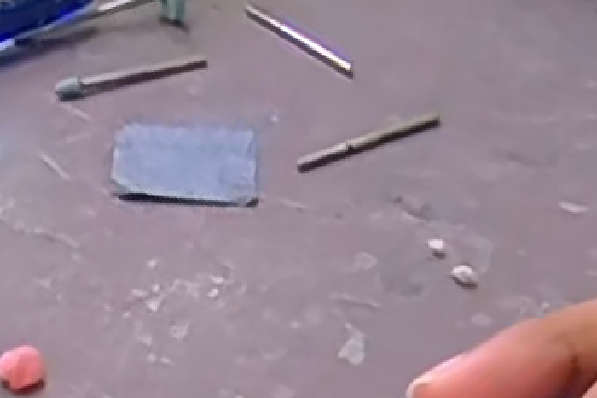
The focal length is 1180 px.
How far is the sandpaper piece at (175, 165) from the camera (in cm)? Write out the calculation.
Edge pixels: (111, 158), (257, 168)
Physical size ≈ 3.3 cm
Size in pixels = √((257 − 111)² + (168 − 158)²) = 146 px
Distance = focal length × physical size ÷ size in pixels = 1180 × 3.3 ÷ 146 = 26.7 cm
